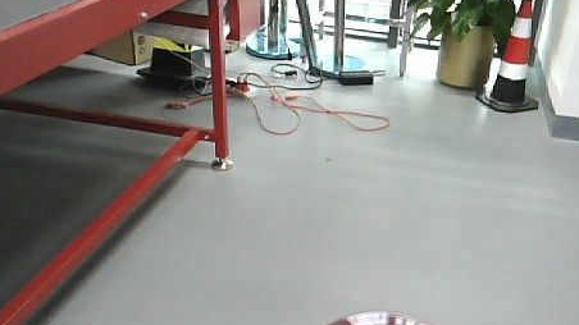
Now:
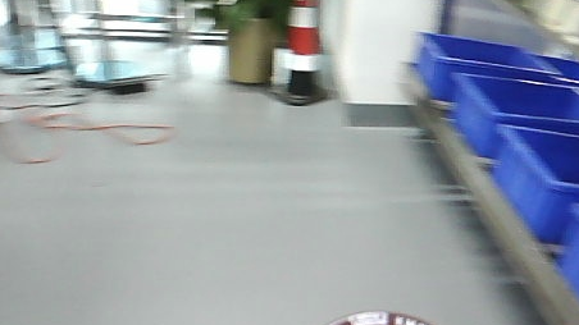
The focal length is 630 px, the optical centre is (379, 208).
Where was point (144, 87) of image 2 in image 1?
[368, 81]
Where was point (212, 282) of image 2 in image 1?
[407, 256]
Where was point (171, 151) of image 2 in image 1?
[384, 139]
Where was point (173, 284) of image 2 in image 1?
[374, 252]
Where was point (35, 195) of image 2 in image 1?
[272, 160]
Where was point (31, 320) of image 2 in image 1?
[261, 259]
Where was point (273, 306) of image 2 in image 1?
[459, 288]
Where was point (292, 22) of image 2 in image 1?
[512, 31]
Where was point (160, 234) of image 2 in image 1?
[368, 209]
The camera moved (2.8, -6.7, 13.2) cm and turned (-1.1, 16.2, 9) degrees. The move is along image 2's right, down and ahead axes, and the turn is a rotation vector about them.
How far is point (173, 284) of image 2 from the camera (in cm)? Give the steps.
In image 1: (374, 252)
Lens distortion: small
Corrected for the turn = (374, 252) rotated by (1.1, -16.2, -9) degrees = (198, 256)
Shift in y = 256 - 284 = -28 px
Pixels from centre = 256 - 208 = 48 px
Depth = (focal length * move down - pixels from centre * move ahead) / shift = (630 * (-6.7) - 48 * 13.2) / (-28) = (-4221 - 633.6) / (-28) = -4854.6 / (-28) = 173.4 cm
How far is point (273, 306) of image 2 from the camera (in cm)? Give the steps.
In image 1: (459, 288)
Lens distortion: small
Corrected for the turn = (459, 288) rotated by (1.1, -16.2, -9) degrees = (291, 276)
Shift in y = 276 - 306 = -30 px
Pixels from centre = 276 - 208 = 68 px
Depth = (focal length * move down - pixels from centre * move ahead) / shift = (630 * (-6.7) - 68 * 13.2) / (-30) = (-4221 - 897.6) / (-30) = -5118.6 / (-30) = 170.6 cm
